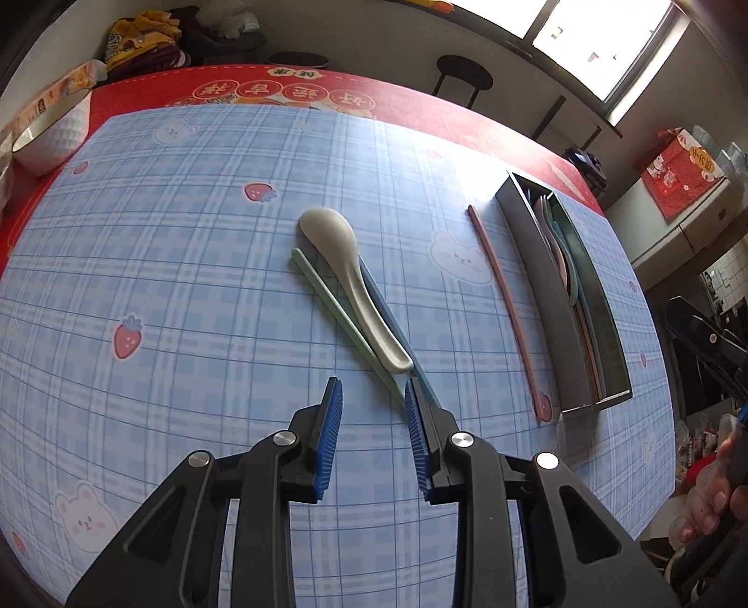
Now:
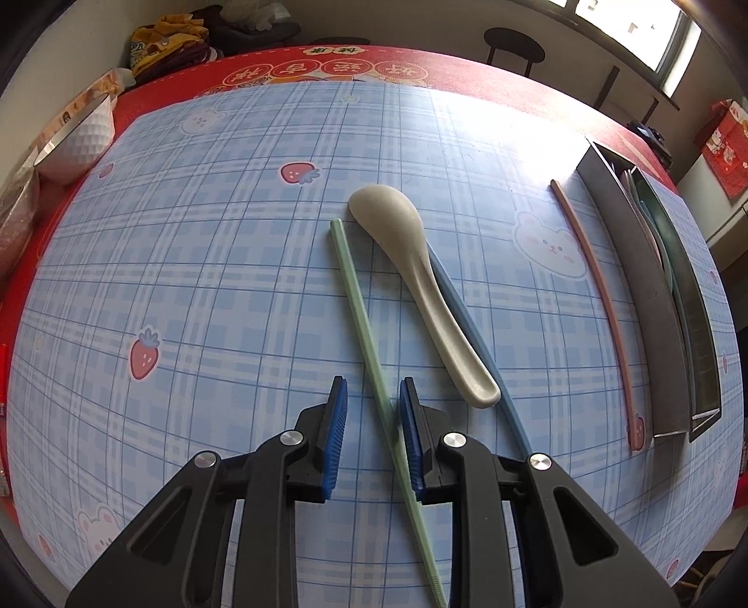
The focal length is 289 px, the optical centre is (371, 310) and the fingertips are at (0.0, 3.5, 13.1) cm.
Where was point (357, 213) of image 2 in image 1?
[306, 229]
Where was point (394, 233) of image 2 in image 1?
[334, 246]
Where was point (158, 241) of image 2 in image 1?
[138, 241]
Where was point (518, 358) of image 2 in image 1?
[429, 343]
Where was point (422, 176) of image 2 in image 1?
[359, 201]
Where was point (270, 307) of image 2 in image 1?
[237, 299]
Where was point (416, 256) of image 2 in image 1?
[350, 264]
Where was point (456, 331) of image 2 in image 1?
[380, 322]
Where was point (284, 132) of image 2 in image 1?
[248, 154]
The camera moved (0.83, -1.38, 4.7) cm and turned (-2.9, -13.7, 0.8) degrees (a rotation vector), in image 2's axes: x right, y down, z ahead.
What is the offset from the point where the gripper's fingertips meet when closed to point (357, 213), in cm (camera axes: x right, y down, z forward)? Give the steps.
In image 1: (306, 229)
Lens distortion: too large to triangulate
Depth: about 16.3 cm
Right of the camera: about -0.8 cm
Down from the camera: about -5.7 cm
Offset = (right, down, depth) - fingertips = (-0.8, -5.7, 16.3) - (0.0, 3.5, 13.1) = (-0.8, -9.2, 3.2) cm
If I closed now, would that point be between the fingertips? no
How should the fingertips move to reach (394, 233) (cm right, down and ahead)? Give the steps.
In image 1: (334, 246)
Lens distortion: small
Corrected for the turn = (334, 246) rotated by (2.9, 13.7, -0.8) degrees = (402, 231)
Disparity in x = 402 - 394 = 8 px, too small to triangulate
Depth: about 15.0 cm
Right of the camera = (x - centre x) * depth / focal length = (394 - 371) * 15.0 / 289 = 1.2 cm
Down from the camera = (y - centre y) * depth / focal length = (233 - 310) * 15.0 / 289 = -4.0 cm
Offset = (right, down, depth) - fingertips = (1.2, -4.0, 15.0) - (0.0, 3.5, 13.1) = (1.2, -7.5, 1.9) cm
If I closed now, would that point be between the fingertips? no
